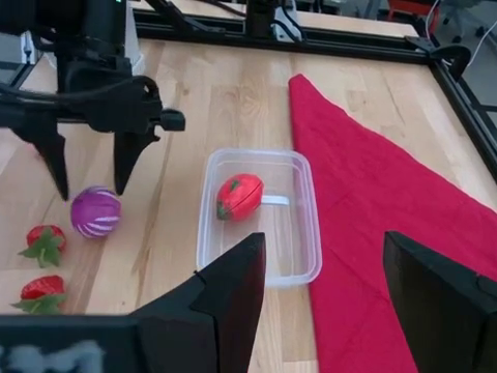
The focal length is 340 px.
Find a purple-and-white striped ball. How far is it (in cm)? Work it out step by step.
Pixel: (95, 205)
Edge pixels: (95, 187), (95, 237)
Span in pixels = 237 - 187 = 50 px
Actual span ≈ 5.3 cm
Depth = focal length · actual span / span in pixels = 340 · 5.3 / 50 = 36.0 cm
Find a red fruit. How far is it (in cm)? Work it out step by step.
Pixel: (240, 192)
Edge pixels: (240, 174), (240, 220)
Span in pixels = 220 - 174 = 46 px
Actual span ≈ 5.2 cm
Depth = focal length · actual span / span in pixels = 340 · 5.2 / 46 = 38.4 cm
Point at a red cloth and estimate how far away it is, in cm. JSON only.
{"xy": [380, 195], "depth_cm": 45.9}
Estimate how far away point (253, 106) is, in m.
0.545
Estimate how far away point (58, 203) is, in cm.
38.4
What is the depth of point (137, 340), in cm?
3.5
